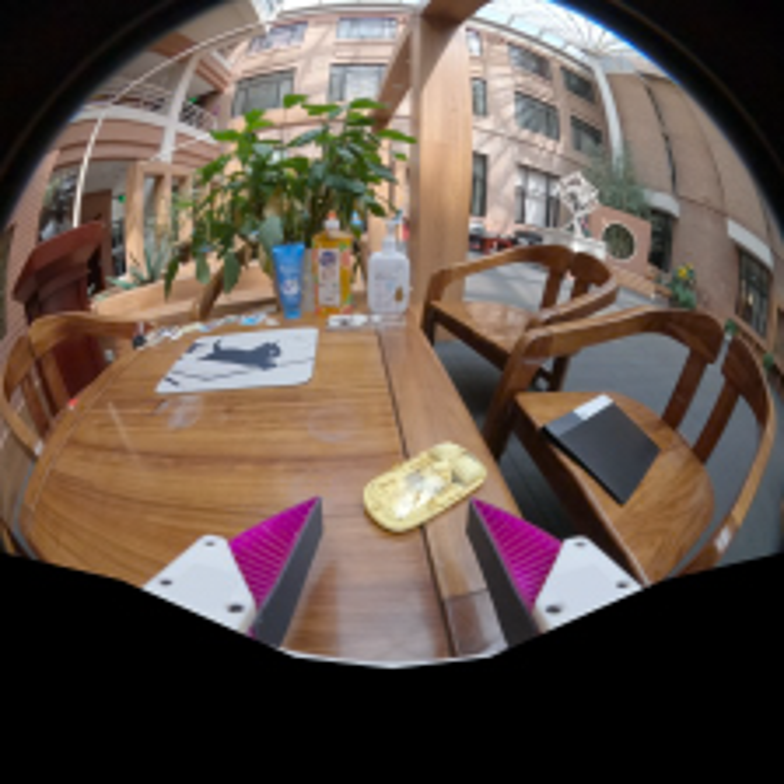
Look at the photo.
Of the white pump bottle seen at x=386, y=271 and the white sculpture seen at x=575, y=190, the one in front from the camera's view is the white pump bottle.
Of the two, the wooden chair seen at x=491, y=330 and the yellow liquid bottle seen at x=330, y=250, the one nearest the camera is the yellow liquid bottle.
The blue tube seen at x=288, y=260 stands 15cm high.
